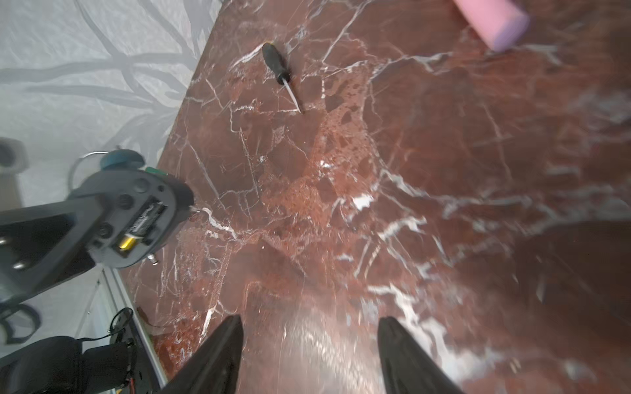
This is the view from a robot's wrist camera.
### Determine whether point (520,296) is positioned farther from the camera than point (261,351).
no

### how about point (180,315), is it farther than 30 inches from the camera
no

### Give me the range from the camera to point (342,115). Answer in inches. Tell me briefly.
I'd estimate 10.6 inches.

### From where the camera is, is point (331,111) the more distant one compared to point (417,311)?
yes

### Depth to point (192,32), please. Answer in inches. Tell me briefly.
That's 23.4 inches.

